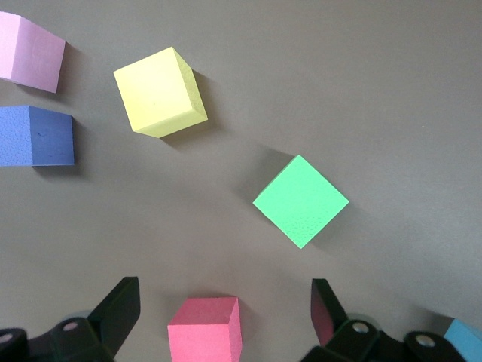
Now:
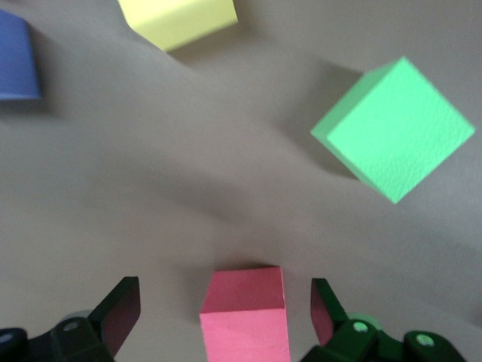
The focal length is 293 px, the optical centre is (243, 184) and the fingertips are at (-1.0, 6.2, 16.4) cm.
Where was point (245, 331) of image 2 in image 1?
[200, 341]
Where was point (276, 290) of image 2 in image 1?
[226, 311]
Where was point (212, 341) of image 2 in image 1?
[176, 348]
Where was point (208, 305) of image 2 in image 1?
[176, 320]
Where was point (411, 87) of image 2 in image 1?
[304, 174]
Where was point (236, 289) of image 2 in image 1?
[198, 310]
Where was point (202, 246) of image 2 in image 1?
[178, 278]
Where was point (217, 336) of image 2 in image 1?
[179, 344]
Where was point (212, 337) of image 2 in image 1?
[176, 345]
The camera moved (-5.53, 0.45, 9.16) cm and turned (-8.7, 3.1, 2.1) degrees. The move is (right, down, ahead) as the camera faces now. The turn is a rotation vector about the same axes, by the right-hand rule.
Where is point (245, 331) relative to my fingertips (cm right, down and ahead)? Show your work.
Match in image 1: (200, 341)
Lens distortion: small
With the camera's turn undone = (200, 341) rotated by (8.7, -3.1, -2.1) degrees = (192, 290)
Parallax in x = 192 - 245 = -53 px
Pixels from centre = 192 - 243 = -51 px
Depth = (focal length · move right - pixels from centre · move ahead) / parallax = (293 · (-5.53) - (-51) · 9.16) / (-53) = (-1620.29 - (-467.16)) / (-53) = -1153.13 / (-53) = 21.8 cm
Right of the camera = (x - centre x) · depth / focal length = (245 - 243) · 21.8 / 293 = 0.1 cm
Down from the camera = (y - centre y) · depth / focal length = (331 - 184) · 21.8 / 293 = 10.9 cm
Offset = (right, down, depth) - fingertips = (0.1, 10.9, 21.8) - (-1.0, 6.2, 16.4) = (1.1, 4.7, 5.4) cm
Would closing now pinch that exact spot? no
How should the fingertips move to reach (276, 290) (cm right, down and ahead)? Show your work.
Match in image 1: (226, 311)
Lens distortion: small
With the camera's turn undone = (226, 311) rotated by (8.7, -3.1, -2.1) degrees = (215, 262)
Parallax in x = 215 - 276 = -61 px
Pixels from centre = 215 - 243 = -28 px
Depth = (focal length · move right - pixels from centre · move ahead) / parallax = (293 · (-5.53) - (-28) · 9.16) / (-61) = (-1620.29 - (-256.48)) / (-61) = -1363.81 / (-61) = 22.4 cm
Right of the camera = (x - centre x) · depth / focal length = (276 - 243) · 22.4 / 293 = 2.5 cm
Down from the camera = (y - centre y) · depth / focal length = (290 - 184) · 22.4 / 293 = 8.1 cm
Offset = (right, down, depth) - fingertips = (2.5, 8.1, 22.4) - (-1.0, 6.2, 16.4) = (3.5, 1.9, 6.0) cm
Would closing now pinch that exact spot? no
